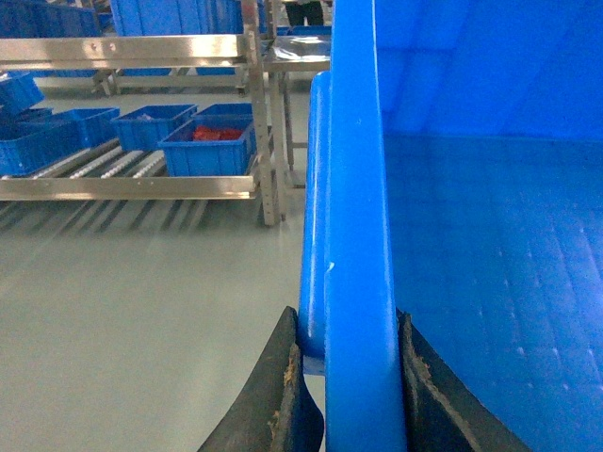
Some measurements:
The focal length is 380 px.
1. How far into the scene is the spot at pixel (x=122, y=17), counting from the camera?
Approximately 46.8 inches
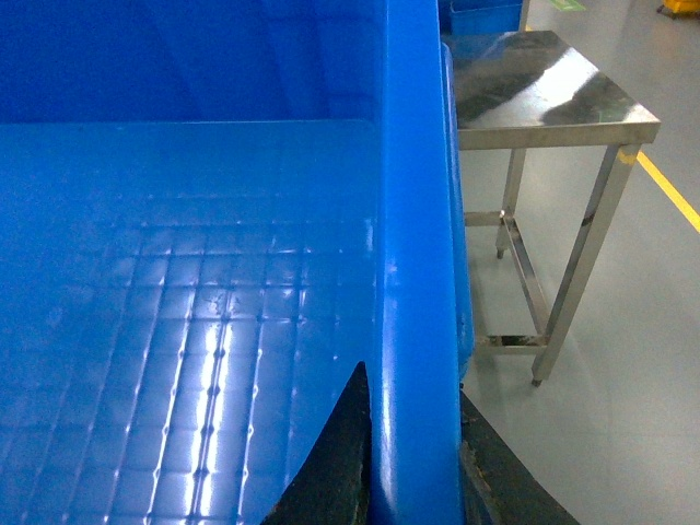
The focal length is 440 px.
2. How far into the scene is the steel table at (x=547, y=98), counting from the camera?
Approximately 33.8 inches
